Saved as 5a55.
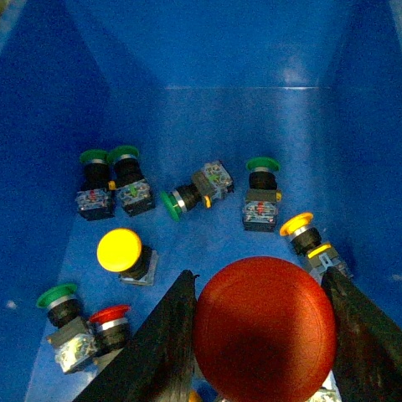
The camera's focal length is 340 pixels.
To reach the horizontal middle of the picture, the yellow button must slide right.
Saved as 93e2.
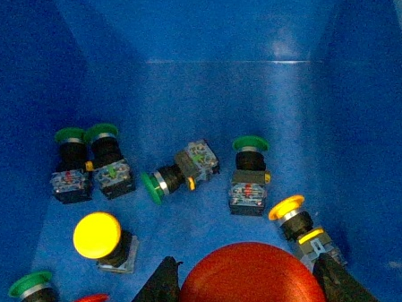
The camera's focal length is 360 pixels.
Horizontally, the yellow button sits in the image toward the left.
